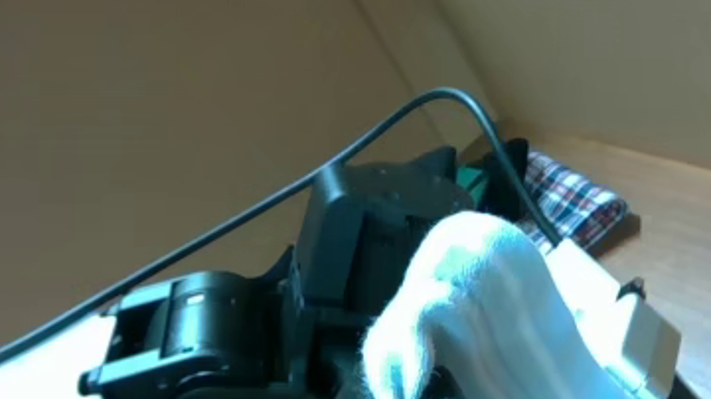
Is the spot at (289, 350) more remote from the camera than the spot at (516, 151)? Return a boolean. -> False
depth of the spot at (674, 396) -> Maybe 287 millimeters.
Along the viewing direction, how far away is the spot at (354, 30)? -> I'd say 946 millimeters.
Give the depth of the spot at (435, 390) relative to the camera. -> Somewhere near 82 millimeters.
